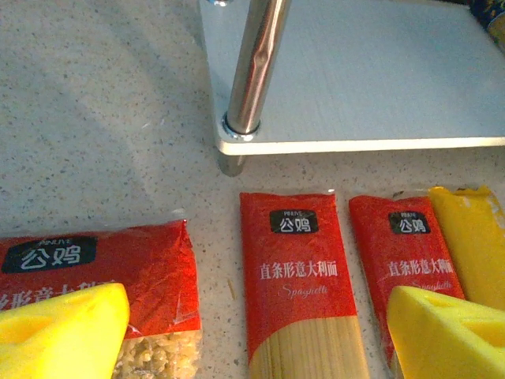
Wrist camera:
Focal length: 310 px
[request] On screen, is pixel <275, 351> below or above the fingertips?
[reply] below
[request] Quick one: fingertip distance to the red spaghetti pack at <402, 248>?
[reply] 20.7 centimetres
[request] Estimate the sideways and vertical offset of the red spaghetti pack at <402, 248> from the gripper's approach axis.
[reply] right: 12.3 centimetres, then down: 8.9 centimetres
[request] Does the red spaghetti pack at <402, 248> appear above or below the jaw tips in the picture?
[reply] above
